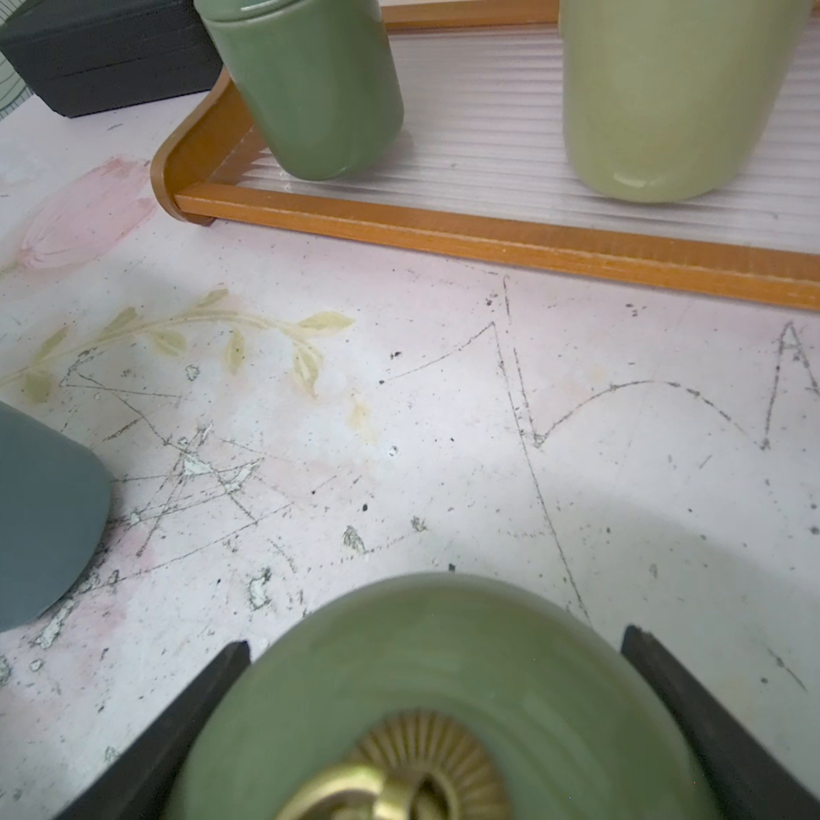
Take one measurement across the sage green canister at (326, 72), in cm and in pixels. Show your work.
True span ~ 7.1 cm
Edges: (242, 94), (392, 56)
Span in the image = sqrt((392 - 242)**2 + (94 - 56)**2) = 155 px
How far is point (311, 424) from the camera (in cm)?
19.5
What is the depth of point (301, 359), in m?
0.213
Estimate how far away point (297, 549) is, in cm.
17.0
